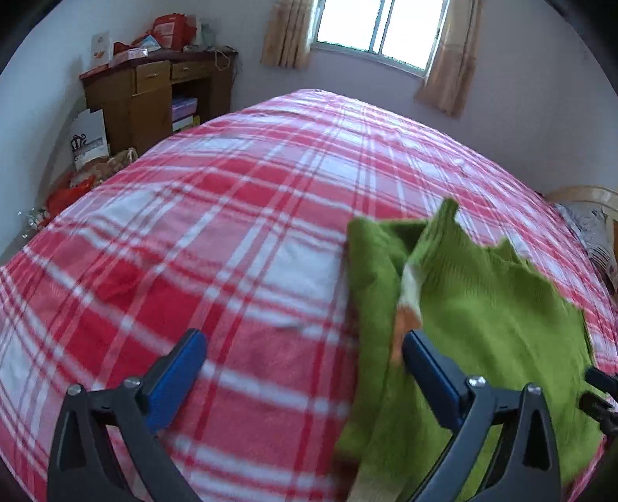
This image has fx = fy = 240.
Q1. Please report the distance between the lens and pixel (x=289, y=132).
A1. 33.7 cm, roughly.

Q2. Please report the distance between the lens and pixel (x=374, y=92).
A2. 147.1 cm, roughly.

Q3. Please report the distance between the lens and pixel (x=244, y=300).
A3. 12.1 cm, roughly.

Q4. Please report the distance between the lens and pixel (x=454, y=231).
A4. 17.1 cm, roughly.

